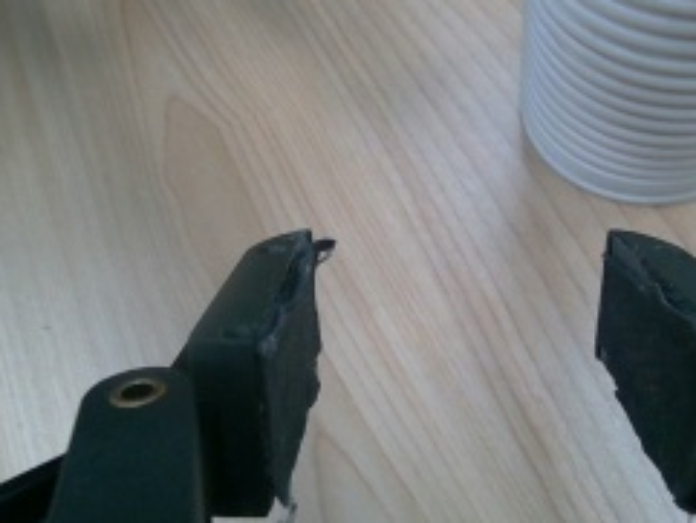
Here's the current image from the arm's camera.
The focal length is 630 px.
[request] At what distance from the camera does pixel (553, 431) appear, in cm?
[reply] Around 16 centimeters.
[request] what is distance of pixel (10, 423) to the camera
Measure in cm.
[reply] Around 19 centimeters.
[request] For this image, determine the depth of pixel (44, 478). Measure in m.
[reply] Around 0.07 meters.
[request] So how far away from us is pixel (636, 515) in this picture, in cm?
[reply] Around 14 centimeters.
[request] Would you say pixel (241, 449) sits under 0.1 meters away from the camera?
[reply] Yes.
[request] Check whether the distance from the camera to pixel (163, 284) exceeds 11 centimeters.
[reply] Yes.
